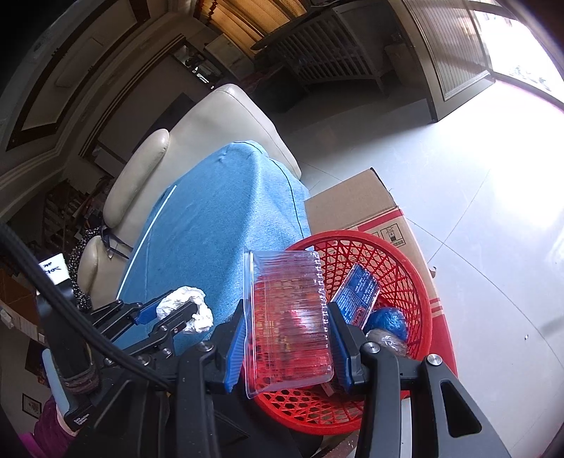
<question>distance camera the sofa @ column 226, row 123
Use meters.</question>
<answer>0.783 m or so.</answer>
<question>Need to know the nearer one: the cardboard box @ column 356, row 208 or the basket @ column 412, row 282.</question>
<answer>The basket is in front.</answer>
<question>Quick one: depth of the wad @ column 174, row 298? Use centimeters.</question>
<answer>Roughly 19.1 cm from the viewpoint.</answer>
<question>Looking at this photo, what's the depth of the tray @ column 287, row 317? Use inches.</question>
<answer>Its depth is about 4.3 in.</answer>
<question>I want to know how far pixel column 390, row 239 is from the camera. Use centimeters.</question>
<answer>The depth is 35.8 cm.</answer>
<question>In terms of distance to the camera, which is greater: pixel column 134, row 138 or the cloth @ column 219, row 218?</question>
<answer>Looks like pixel column 134, row 138.</answer>
